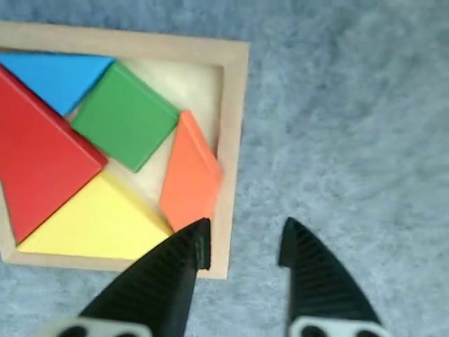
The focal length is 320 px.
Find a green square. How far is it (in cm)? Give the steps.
Pixel: (125, 116)
Opposite edges: (99, 149), (149, 87)
Size in pixels = √((149 − 99)² + (149 − 87)²) = 80 px
Actual size ≈ 3.6 cm
Depth = focal length × actual size / size in pixels = 320 × 3.6 / 80 = 14.4 cm
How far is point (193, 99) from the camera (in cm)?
13.9
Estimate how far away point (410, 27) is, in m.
0.13
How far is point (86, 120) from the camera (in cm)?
13.6
